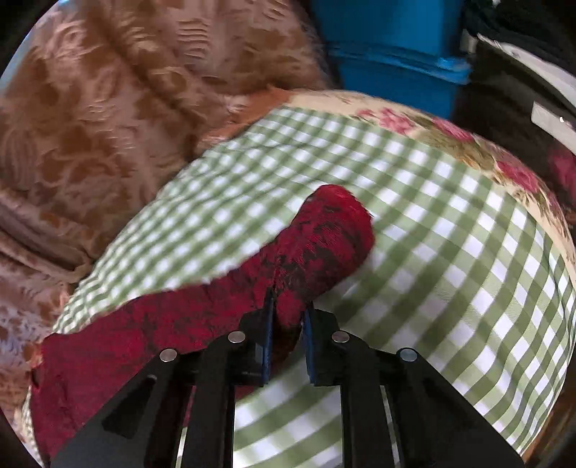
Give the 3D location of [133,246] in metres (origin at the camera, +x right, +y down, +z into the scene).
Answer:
(-0.214, 0.007, 0.252)

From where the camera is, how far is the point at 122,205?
0.30 metres

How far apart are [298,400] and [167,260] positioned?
0.19 metres

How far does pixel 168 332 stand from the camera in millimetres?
166

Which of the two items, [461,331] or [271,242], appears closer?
[461,331]

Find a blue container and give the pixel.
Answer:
(392, 42)

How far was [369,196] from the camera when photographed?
0.600 ft

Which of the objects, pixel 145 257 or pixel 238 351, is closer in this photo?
pixel 238 351

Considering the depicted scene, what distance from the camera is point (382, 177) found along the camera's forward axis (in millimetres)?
187

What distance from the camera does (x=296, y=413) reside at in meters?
0.11

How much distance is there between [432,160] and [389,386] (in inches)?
7.82

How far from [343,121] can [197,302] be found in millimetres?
254

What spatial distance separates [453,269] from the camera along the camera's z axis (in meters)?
0.12

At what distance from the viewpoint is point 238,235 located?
0.21 m

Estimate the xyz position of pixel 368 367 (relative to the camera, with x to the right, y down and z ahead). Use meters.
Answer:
(0.026, 0.041, 0.061)

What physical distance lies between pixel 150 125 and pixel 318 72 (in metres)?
0.28

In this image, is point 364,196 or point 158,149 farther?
point 158,149

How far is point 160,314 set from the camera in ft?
0.58
